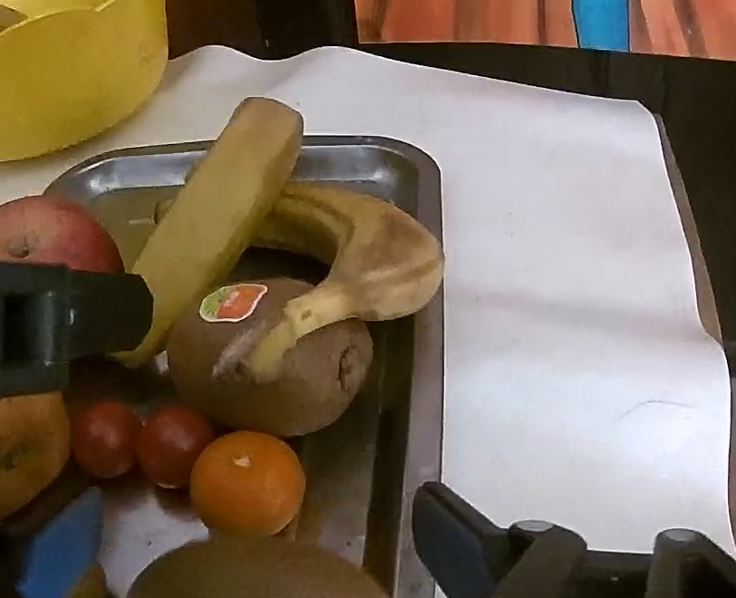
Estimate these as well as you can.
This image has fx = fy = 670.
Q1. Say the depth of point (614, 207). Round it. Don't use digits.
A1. thirty-three centimetres

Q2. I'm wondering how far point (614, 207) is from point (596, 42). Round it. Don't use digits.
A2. forty-seven centimetres

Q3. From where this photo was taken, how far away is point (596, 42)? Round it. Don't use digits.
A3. seventy centimetres

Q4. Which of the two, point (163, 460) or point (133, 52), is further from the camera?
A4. point (133, 52)

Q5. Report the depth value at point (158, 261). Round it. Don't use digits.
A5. twenty-three centimetres

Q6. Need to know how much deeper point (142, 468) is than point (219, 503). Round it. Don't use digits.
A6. three centimetres

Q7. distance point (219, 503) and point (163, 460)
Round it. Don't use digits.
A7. three centimetres

